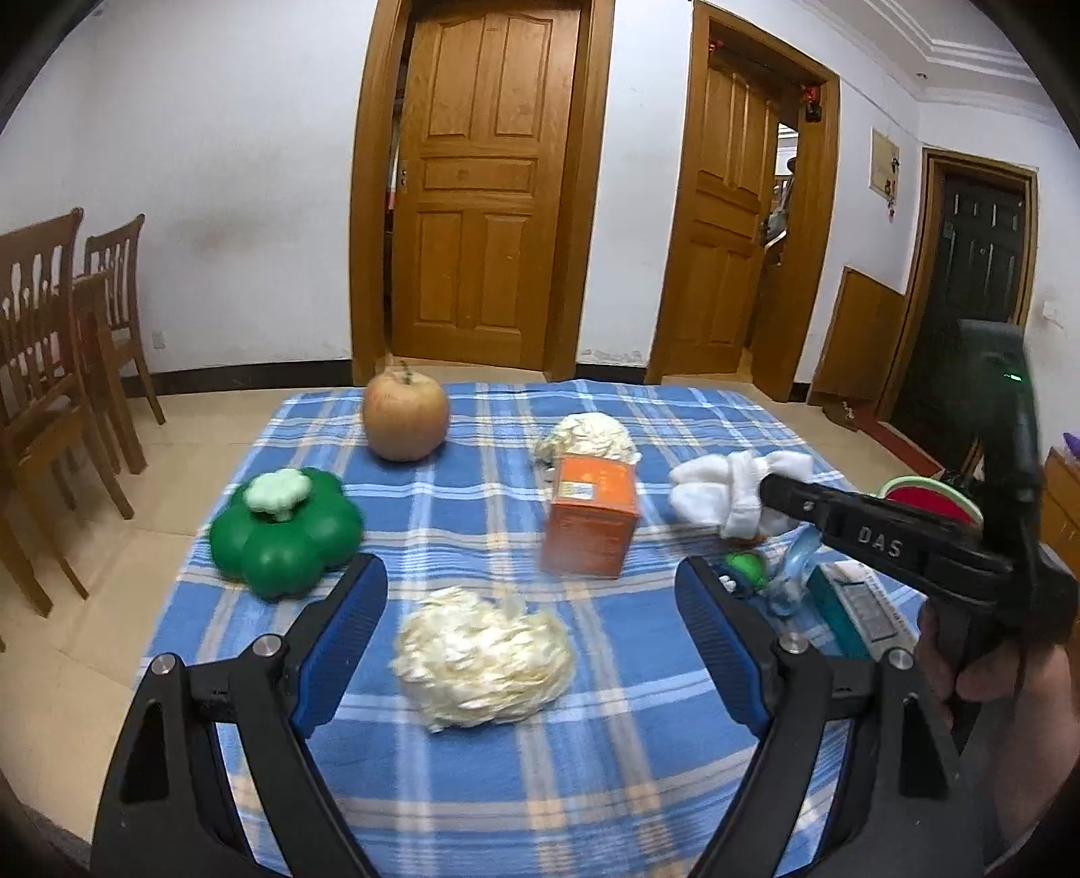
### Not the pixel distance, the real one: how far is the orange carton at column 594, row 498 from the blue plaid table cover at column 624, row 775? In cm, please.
Around 13 cm

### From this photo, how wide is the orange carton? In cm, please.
Around 4 cm

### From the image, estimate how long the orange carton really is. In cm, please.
Around 6 cm

